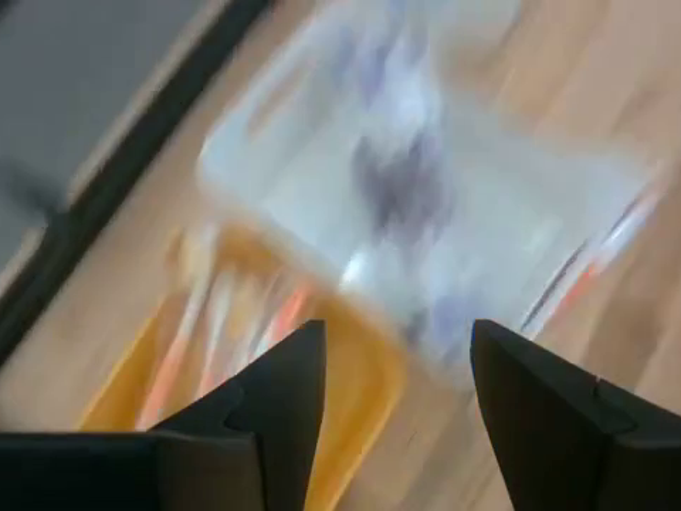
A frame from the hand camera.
<question>From the camera's point of view, which is nearer: point 161,88 or point 158,365?</question>
<answer>Point 158,365</answer>
<question>What's the camera's distance to point 65,388? Roughly is fine.</question>
<answer>0.31m</answer>
<question>Find the depth of point 362,135. Roughly is fine.</question>
<answer>0.27m</answer>
<question>Is point 483,236 less than 0.6m from the camera? Yes or no?</question>
<answer>Yes</answer>
